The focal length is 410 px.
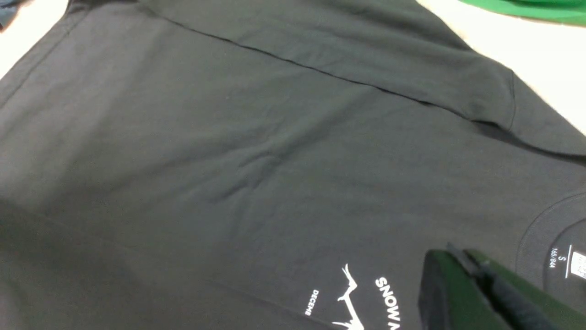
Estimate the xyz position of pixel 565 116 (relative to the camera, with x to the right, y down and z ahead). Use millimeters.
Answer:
(279, -59, 441)

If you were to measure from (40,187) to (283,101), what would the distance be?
0.265 m

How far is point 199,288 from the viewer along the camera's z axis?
36.3 cm

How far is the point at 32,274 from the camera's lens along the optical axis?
0.376m

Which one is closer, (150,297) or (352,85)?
(150,297)

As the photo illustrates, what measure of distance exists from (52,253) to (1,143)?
161mm

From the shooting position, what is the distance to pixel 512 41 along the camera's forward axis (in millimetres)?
500

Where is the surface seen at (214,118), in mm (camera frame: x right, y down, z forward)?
(-97, -60, 458)

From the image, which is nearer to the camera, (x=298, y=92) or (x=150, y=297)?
(x=150, y=297)

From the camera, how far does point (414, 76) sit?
47.3cm

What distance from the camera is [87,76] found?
50.2cm

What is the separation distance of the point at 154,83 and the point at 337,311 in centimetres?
33.1

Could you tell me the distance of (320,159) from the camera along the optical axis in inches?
16.75

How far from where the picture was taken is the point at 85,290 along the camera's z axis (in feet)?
1.200

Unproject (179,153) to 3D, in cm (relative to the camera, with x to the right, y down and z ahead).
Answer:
(-12.8, -2.0, 43.6)

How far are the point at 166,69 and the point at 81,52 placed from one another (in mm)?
119

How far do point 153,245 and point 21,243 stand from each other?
0.127 meters

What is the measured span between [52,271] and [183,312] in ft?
0.426

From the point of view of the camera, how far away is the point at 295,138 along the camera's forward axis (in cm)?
44.0

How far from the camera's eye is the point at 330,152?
429mm
